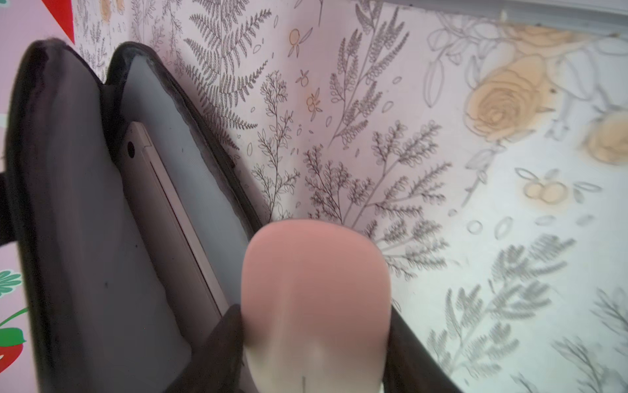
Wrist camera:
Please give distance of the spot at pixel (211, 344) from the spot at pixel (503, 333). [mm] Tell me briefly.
I'd say 141 mm.

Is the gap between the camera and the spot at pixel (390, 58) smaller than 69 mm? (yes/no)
no

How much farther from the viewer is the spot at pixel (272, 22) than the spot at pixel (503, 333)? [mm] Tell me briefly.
The spot at pixel (272, 22) sits 34 mm further back.

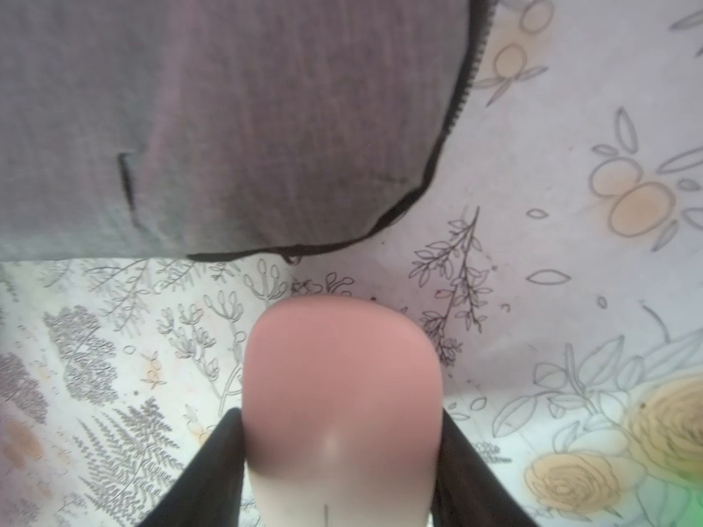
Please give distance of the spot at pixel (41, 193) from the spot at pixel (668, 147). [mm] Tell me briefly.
I'd say 154 mm.

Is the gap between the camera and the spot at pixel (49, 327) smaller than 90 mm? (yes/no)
no

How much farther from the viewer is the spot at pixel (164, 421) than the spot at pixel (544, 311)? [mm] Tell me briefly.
The spot at pixel (164, 421) sits 65 mm further back.

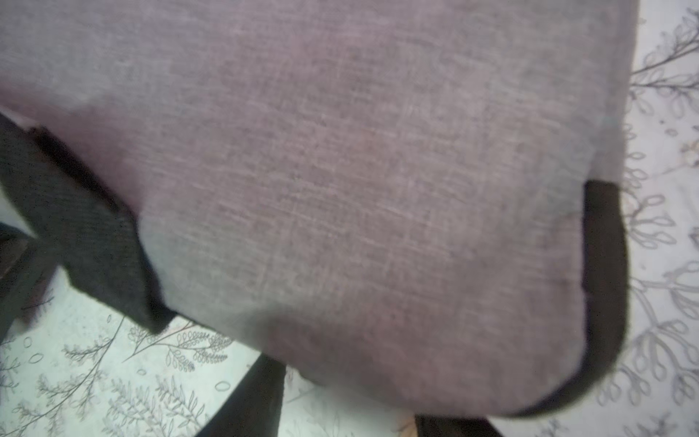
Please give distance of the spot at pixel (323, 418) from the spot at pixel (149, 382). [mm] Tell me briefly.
I'd say 92 mm.

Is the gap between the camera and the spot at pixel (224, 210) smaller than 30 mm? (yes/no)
no

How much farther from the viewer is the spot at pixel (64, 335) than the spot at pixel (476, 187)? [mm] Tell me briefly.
The spot at pixel (64, 335) sits 70 mm further back.

